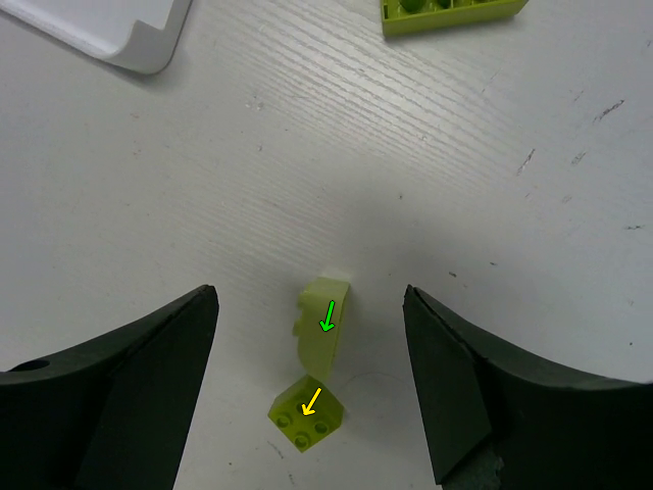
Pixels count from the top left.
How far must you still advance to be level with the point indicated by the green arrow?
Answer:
0.6 inches
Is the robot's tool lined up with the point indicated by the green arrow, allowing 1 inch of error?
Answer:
no
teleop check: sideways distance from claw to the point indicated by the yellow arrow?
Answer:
left 0.2 inches
